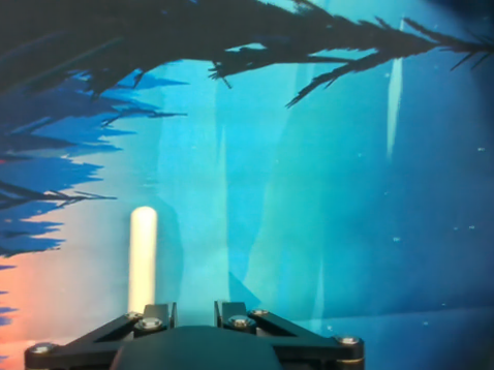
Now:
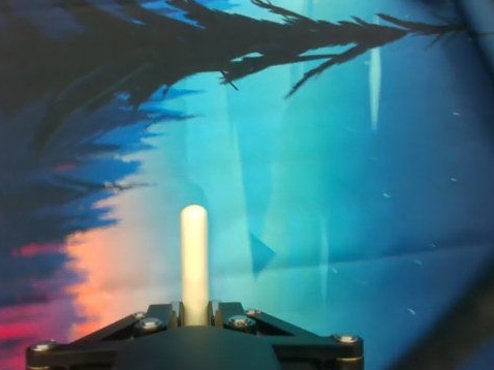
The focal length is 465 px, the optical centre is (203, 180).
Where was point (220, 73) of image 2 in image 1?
[211, 64]
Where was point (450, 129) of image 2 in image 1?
[472, 166]
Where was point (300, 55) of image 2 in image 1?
[310, 55]
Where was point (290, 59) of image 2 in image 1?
[299, 58]
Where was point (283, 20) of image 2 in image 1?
[294, 8]
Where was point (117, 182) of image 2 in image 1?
[62, 191]
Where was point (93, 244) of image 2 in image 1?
[20, 272]
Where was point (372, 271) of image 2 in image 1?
[372, 330]
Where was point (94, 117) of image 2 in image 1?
[39, 100]
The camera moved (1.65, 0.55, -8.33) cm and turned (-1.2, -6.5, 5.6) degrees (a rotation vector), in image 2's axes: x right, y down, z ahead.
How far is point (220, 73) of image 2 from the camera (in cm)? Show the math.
In image 1: (211, 64)
Lens distortion: small
Corrected for the turn = (211, 64) rotated by (1.2, 6.5, -5.6) degrees = (252, 50)
Disparity in x = 252 - 220 = 32 px
Pixels from centre = 252 - 203 = 49 px
Depth = (focal length * move right - pixels from centre * move ahead) / disparity = (465 * 1.65 - 49 * (-8.33)) / 32 = (767.25 - (-408.17)) / 32 = 1175.42 / 32 = 36.7 cm
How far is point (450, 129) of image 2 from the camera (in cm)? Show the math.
In image 1: (472, 166)
Lens distortion: small
Corrected for the turn = (472, 166) rotated by (1.2, 6.5, -5.6) degrees = (545, 124)
Disparity in x = 545 - 450 = 95 px
Pixels from centre = 545 - 203 = 342 px
Depth = (focal length * move right - pixels from centre * move ahead) / disparity = (465 * 1.65 - 342 * (-8.33)) / 95 = (767.25 - (-2848.86)) / 95 = 3616.11 / 95 = 38.1 cm
